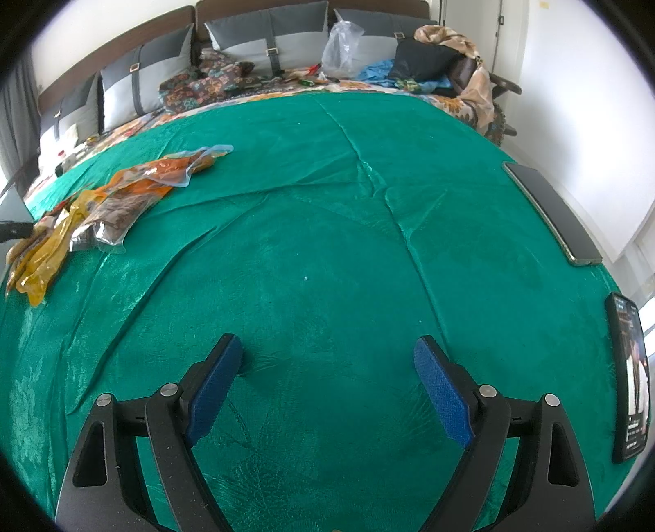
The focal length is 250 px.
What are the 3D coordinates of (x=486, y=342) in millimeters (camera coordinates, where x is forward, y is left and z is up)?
(114, -89, -40)

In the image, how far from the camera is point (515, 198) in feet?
0.654

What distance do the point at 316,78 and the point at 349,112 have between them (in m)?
0.685

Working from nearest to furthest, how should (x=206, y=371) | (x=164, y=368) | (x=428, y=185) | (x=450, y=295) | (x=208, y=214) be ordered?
(x=206, y=371)
(x=164, y=368)
(x=450, y=295)
(x=208, y=214)
(x=428, y=185)

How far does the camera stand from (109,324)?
11.9 centimetres

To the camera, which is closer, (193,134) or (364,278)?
(364,278)

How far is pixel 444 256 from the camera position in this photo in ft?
0.494

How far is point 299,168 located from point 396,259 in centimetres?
12.6

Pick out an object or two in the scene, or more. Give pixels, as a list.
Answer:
- plastic bag [344, 49]

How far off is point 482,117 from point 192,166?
1045mm

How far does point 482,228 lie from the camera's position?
0.168m

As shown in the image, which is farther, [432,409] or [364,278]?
[364,278]

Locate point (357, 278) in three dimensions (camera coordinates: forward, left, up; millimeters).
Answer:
(141, -18, -5)

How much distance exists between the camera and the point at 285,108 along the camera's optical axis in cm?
34.9

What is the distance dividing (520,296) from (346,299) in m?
0.118

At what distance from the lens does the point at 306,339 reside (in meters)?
0.120

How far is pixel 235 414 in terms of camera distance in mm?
96

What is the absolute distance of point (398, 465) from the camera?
81 millimetres
